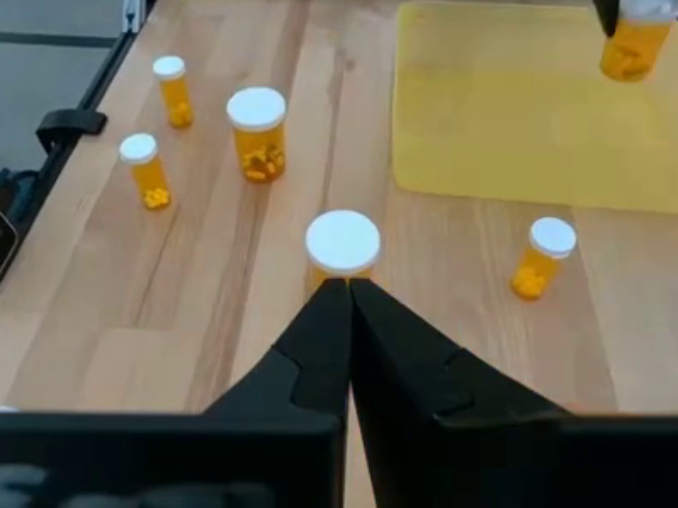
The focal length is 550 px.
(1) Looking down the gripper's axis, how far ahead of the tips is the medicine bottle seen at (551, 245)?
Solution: about 206 mm
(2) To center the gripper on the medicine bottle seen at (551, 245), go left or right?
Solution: right
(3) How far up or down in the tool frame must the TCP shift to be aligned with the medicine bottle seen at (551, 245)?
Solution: down by 84 mm
